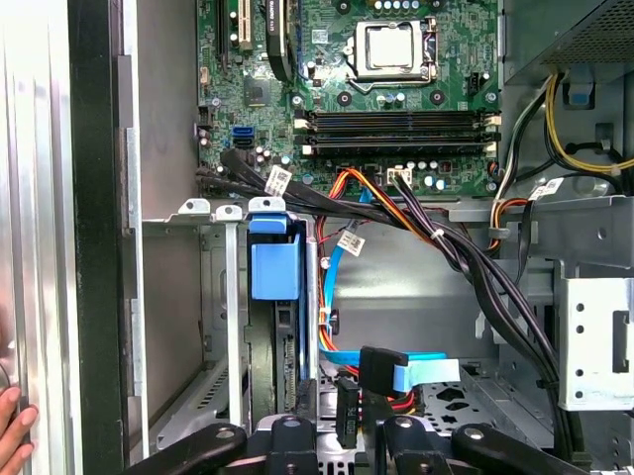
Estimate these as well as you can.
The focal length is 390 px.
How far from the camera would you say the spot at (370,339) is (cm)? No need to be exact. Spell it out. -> Thirty-four centimetres
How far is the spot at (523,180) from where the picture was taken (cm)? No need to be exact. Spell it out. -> Thirty-two centimetres
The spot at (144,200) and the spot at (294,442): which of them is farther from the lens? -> The spot at (144,200)
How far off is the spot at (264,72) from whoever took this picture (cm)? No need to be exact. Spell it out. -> Thirty-two centimetres
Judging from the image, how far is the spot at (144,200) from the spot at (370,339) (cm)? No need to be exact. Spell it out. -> Twenty-two centimetres
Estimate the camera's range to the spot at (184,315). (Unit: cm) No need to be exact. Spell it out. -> Twenty-nine centimetres
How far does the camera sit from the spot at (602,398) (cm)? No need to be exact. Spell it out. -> Eighteen centimetres
